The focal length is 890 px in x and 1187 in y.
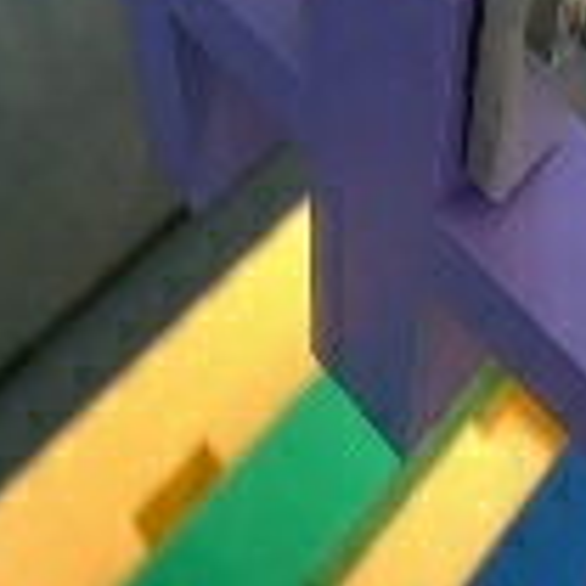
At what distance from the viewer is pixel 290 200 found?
441 mm

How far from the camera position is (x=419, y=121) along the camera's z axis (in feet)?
0.435

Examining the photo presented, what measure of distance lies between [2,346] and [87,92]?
0.299 feet

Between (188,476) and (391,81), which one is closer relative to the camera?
(391,81)

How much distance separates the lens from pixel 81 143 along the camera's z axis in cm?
40.3

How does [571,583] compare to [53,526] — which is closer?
[571,583]

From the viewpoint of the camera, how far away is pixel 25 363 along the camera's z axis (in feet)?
1.313

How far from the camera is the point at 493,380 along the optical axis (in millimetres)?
315

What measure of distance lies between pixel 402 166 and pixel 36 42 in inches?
11.37

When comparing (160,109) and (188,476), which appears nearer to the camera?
(160,109)

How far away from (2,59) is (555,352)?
0.312 metres

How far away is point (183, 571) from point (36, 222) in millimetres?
175

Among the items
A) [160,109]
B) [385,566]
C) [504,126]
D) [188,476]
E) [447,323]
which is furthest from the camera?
[188,476]

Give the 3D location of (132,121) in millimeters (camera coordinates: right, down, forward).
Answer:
(-73, -60, 414)

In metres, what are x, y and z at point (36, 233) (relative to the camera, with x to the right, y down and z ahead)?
(-0.111, -0.020, 0.394)

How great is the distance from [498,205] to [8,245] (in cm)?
29.1

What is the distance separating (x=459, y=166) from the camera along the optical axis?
0.138m

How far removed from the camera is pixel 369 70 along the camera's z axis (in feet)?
0.449

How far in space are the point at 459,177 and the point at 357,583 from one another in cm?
16.9

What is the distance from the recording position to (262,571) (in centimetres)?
26.3

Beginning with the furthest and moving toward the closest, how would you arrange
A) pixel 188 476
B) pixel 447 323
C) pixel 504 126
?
pixel 188 476 > pixel 447 323 > pixel 504 126

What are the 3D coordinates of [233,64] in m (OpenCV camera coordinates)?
(-0.011, -0.034, 0.173)

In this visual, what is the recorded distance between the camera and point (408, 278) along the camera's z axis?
157mm
